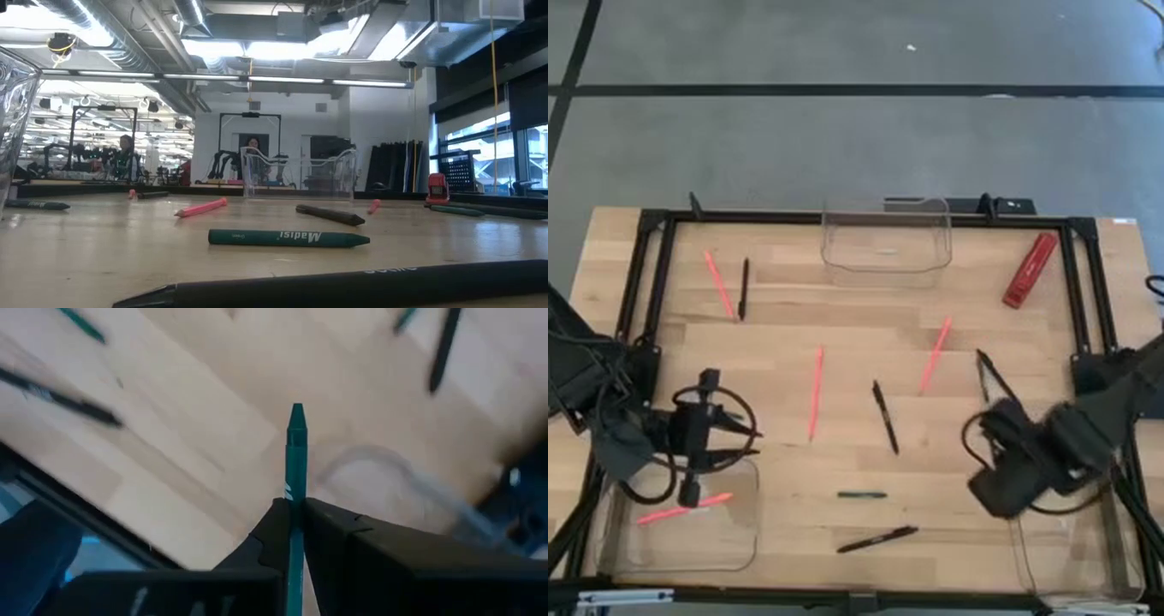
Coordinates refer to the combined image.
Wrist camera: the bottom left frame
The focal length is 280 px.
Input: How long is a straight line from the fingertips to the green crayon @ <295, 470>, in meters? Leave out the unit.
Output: 0.018
